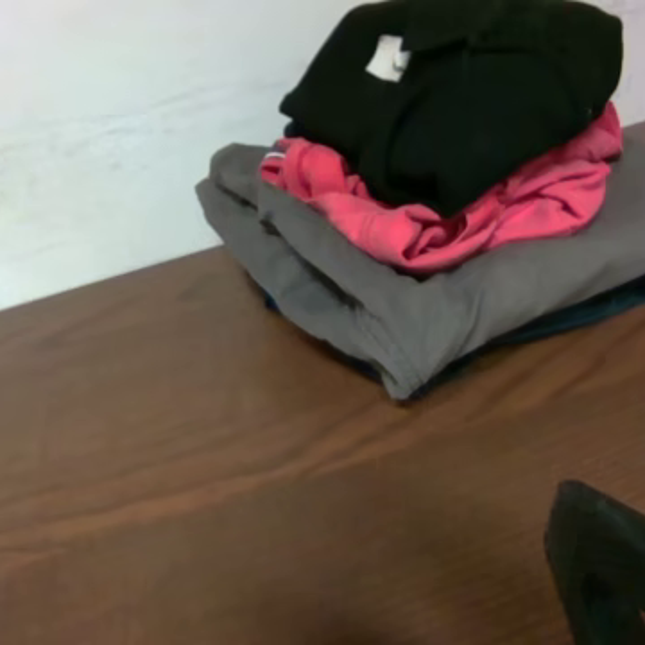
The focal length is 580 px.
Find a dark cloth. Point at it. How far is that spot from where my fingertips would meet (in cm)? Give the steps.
Where the fingertips would meet: pixel (254, 533), depth: about 9.5 cm
Dark cloth: pixel (502, 90), depth: about 32.3 cm
Forward = object depth - fingertip depth = 32.3 - 9.5 = 22.8 cm
Right of the fingertips: about 13.8 cm
Down from the fingertips: about -16.3 cm
Straight-line distance = sqrt(forward^2 + right^2 + down^2) = sqrt(22.8^2 + 13.8^2 + (-16.3)^2) = 31.2 cm
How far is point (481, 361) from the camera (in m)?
0.373
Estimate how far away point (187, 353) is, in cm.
46.4
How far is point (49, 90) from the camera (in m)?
0.522
